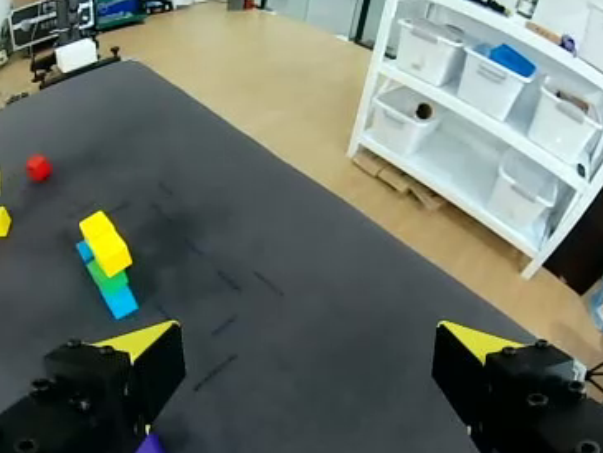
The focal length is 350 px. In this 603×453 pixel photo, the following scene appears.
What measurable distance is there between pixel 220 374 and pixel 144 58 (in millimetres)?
2809

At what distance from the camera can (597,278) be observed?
1.241 m

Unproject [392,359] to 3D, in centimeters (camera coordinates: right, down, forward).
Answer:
(9.8, 14.8, 35.8)

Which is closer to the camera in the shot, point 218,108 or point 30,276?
point 30,276

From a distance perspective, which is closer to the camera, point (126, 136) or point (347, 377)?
point (347, 377)

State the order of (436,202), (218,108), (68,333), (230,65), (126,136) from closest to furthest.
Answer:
1. (68,333)
2. (126,136)
3. (436,202)
4. (218,108)
5. (230,65)

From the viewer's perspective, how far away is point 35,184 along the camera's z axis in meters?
0.453

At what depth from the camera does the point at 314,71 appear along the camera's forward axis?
2534mm

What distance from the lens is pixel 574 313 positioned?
1.260m

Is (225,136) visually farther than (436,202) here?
No

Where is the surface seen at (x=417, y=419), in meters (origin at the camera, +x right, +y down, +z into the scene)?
(0.117, 0.204, 0.311)

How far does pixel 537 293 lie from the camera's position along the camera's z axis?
1332 mm

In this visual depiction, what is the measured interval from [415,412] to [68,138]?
27.61 inches

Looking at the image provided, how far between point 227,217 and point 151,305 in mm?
161

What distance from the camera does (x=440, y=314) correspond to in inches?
15.82

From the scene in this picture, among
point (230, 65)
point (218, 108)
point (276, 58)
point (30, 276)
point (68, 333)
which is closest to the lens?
point (68, 333)

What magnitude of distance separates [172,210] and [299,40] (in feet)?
10.156

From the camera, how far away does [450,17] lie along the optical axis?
4.744 feet

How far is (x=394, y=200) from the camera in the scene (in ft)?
5.401

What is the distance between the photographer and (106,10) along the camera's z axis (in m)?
2.702

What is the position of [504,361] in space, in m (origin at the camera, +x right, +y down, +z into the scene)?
(0.050, 0.034, 0.072)

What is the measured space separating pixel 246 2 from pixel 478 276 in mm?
3930

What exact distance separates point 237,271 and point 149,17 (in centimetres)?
406.7
